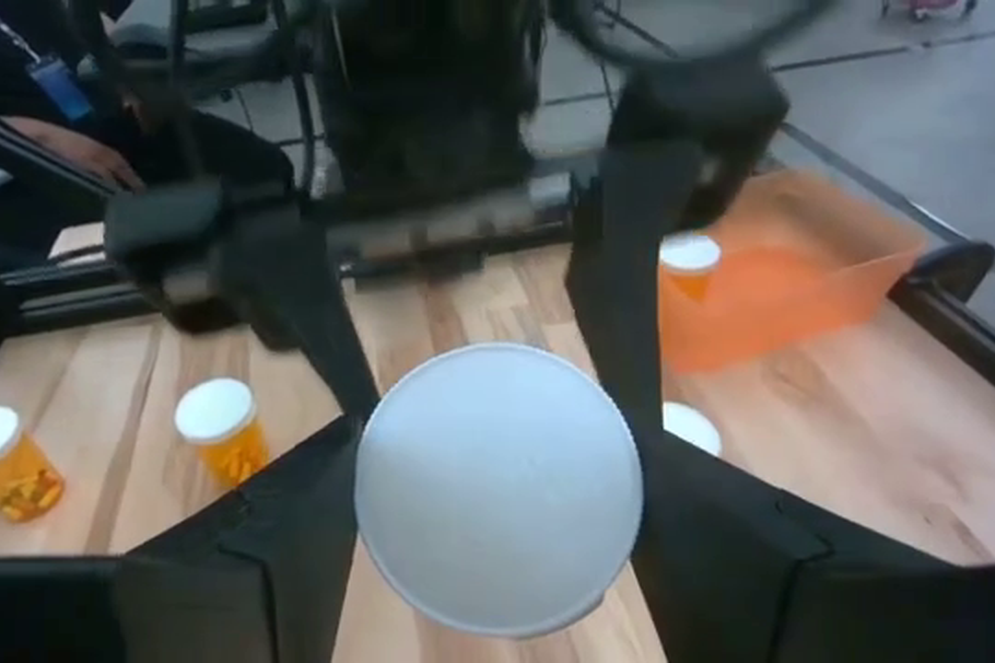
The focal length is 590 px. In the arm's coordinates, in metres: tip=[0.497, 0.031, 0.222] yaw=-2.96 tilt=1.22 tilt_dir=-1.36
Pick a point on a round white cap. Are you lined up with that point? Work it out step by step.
Round white cap: pixel (498, 488)
Spot straight below the gripper: (487, 435)
Gap right in the picture: about 0.000 m
Gap up in the picture: about -0.016 m
Picture right, in the arm's axes = (cos(yaw), sin(yaw)) = (cos(-2.96), sin(-2.96)) = (-0.984, -0.181)
Picture up, in the arm's axes = (-sin(yaw), cos(yaw)) = (0.181, -0.984)
Move = gap right * picture right + gap up * picture up = 0.000 * (-0.984, -0.181) + (-0.016) * (0.181, -0.984) = (-0.003, 0.016) m
Goal = tip + move = (0.497, 0.031) + (-0.003, 0.016) = (0.494, 0.047) m
Length of the move = sqrt((-0.003)^2 + 0.016^2) = 0.016 m
Lined up (within 0.02 m)? 0.016 < 0.02, so yes
